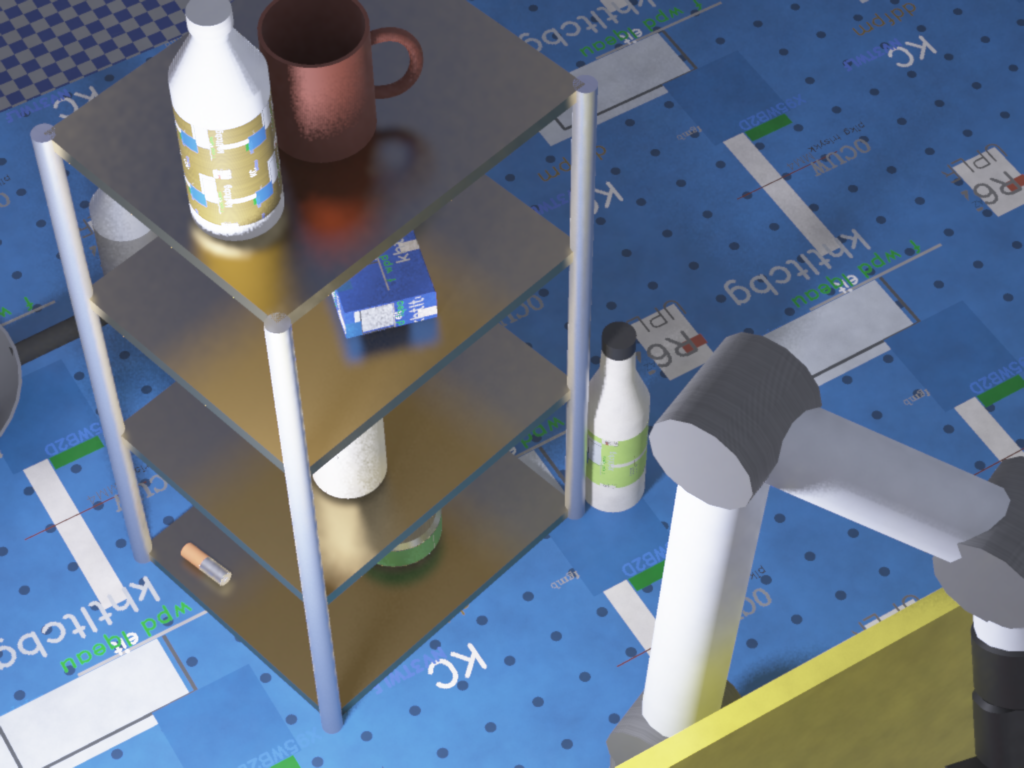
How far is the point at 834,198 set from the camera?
2.51m

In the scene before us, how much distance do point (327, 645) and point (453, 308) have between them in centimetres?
30.9

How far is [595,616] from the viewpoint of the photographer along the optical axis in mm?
2226

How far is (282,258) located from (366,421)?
195 millimetres

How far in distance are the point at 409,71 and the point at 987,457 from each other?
809 millimetres

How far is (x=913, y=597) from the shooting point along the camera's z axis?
2235 millimetres

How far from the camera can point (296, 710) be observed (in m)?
2.17

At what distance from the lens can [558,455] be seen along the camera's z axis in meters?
2.33

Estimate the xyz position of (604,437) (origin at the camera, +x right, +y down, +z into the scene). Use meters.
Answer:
(0.082, 0.047, 2.197)

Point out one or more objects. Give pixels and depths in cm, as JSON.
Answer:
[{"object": "bottle", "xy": [617, 424], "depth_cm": 217.8}, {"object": "mug", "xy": [333, 91], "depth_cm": 172.7}]

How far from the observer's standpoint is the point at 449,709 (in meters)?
2.17

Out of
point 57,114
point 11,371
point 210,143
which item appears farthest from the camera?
point 57,114

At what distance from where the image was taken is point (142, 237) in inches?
93.18

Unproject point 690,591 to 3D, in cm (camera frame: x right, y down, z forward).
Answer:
(13.0, 15.2, 181.2)

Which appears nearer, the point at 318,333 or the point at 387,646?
the point at 318,333

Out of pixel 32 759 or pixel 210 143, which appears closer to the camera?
pixel 210 143

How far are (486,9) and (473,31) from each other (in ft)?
2.71

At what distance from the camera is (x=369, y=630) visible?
220.4cm
